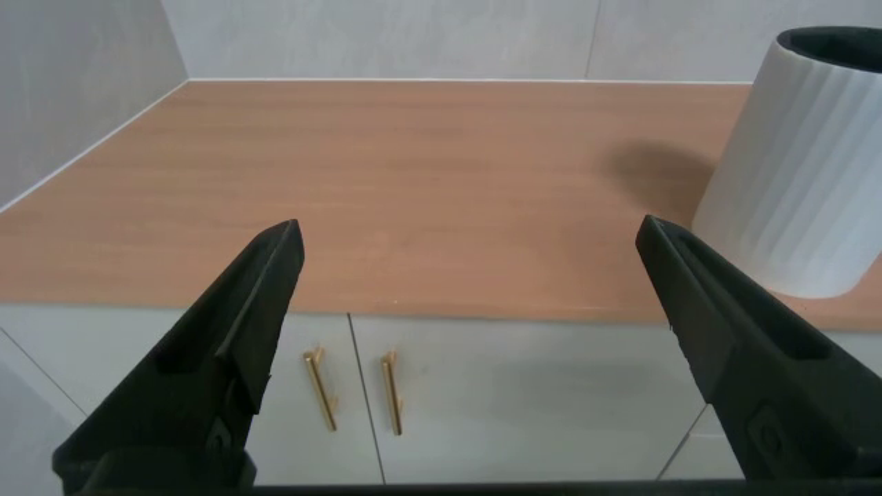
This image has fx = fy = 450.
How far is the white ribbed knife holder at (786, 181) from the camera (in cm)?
41.4
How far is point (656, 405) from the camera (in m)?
0.547
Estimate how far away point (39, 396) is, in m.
0.601
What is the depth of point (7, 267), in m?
0.473
